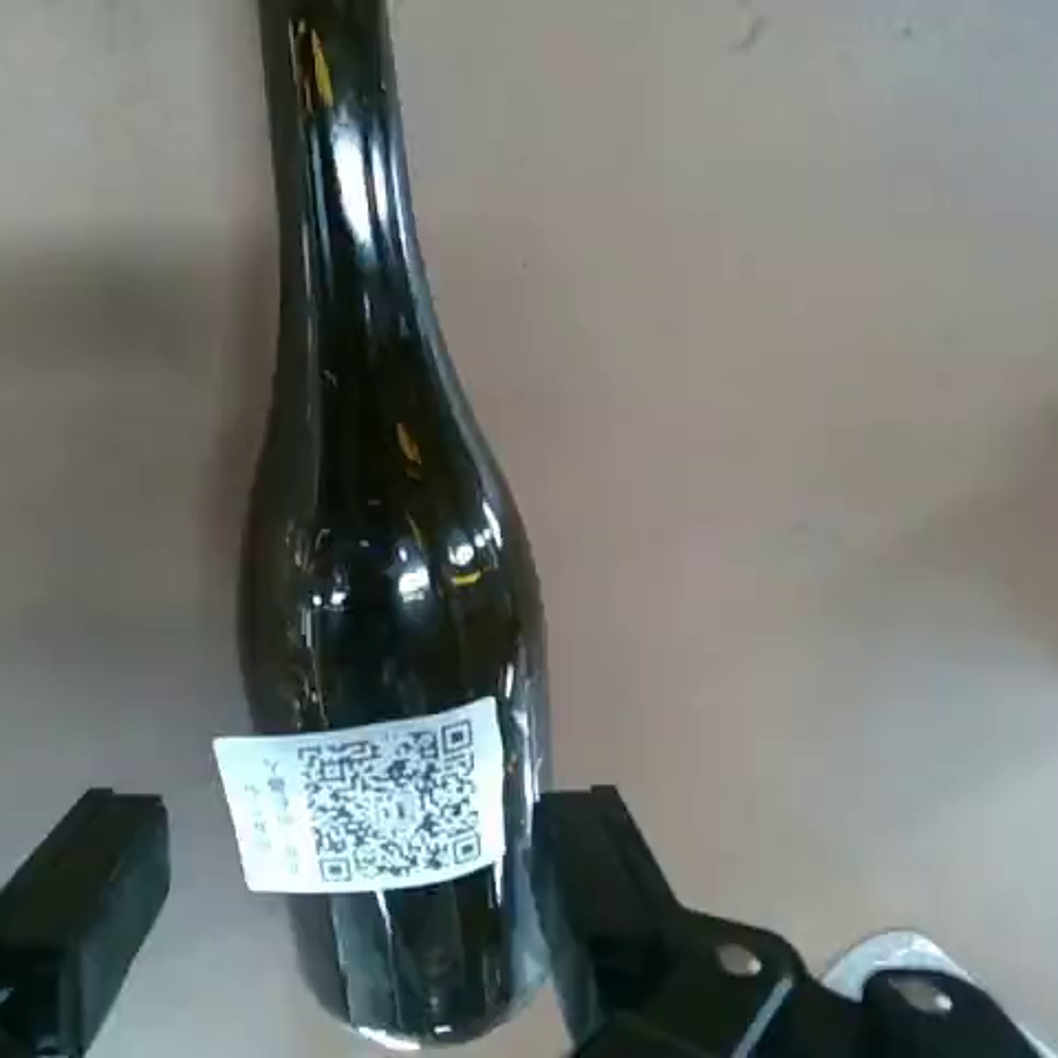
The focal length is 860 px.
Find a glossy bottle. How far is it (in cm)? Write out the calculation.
Location: (391, 596)
Edges: (248, 525), (517, 514)
Span in pixels = sqrt((517 - 248)^2 + (525 - 514)^2) = 269 px
Actual span: about 7.0 cm
Distance from the camera = focal length * actual span / span in pixels = 860 * 7.0 / 269 = 22.4 cm
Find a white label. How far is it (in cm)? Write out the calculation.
Location: (375, 805)
Edges: (235, 825), (501, 785)
Span in pixels = sqrt((501 - 235)^2 + (825 - 785)^2) = 269 px
Actual span: about 6.9 cm
Distance from the camera = focal length * actual span / span in pixels = 860 * 6.9 / 269 = 22.1 cm
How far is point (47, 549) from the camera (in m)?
0.240
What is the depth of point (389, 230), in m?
0.198
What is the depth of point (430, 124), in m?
0.232
